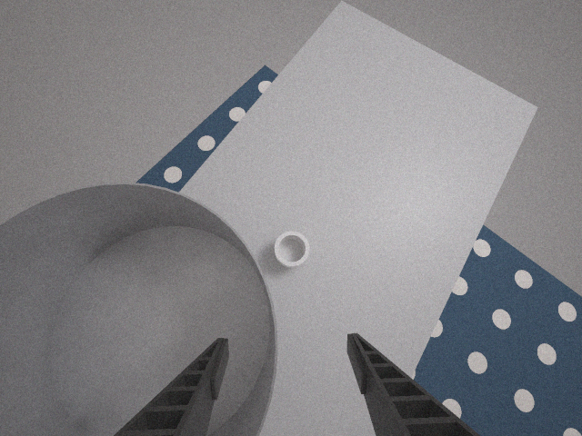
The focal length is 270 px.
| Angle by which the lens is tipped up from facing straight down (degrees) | 16° |
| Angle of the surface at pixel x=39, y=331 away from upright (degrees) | 5° |
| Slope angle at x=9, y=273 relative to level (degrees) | 87° |
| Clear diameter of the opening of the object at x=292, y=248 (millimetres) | 30 mm |
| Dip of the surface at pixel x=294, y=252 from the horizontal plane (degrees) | 0° |
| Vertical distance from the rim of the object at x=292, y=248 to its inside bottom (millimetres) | 20 mm |
